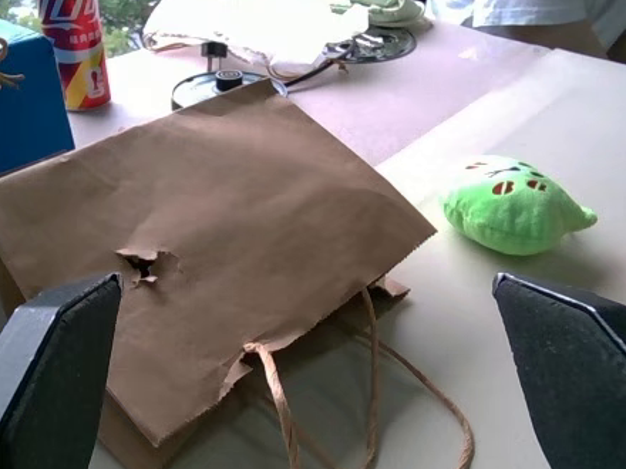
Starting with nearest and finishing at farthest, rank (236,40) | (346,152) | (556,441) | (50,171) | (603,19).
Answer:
1. (556,441)
2. (50,171)
3. (346,152)
4. (236,40)
5. (603,19)

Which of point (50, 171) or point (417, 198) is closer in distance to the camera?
point (50, 171)

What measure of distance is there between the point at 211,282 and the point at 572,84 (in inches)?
23.28

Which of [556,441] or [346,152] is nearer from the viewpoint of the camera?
[556,441]

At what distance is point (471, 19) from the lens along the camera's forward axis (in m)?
0.90

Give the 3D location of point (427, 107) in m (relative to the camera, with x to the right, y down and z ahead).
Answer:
(0.117, -0.131, 0.603)

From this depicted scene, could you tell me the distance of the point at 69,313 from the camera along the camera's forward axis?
0.08 meters

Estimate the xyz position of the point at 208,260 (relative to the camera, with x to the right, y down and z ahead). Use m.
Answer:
(-0.051, 0.013, 0.271)

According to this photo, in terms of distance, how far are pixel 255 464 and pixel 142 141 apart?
175 mm

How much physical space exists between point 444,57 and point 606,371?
0.72 meters

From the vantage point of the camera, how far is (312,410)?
0.28 m

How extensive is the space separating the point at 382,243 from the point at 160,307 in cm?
13.0

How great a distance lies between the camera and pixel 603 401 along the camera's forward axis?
0.249ft

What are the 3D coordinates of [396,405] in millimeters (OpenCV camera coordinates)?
(42, 89, 289)

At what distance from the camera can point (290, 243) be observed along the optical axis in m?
0.29

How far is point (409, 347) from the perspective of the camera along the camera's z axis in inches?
12.68

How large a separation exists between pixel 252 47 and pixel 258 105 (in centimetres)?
30.4

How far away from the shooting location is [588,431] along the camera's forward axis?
7.9cm

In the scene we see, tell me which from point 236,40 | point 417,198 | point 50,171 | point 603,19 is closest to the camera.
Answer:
point 50,171

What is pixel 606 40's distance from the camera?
3.144 ft

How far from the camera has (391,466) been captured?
0.26 m

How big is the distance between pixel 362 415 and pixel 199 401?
0.09m

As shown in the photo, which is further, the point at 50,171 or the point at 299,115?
the point at 299,115
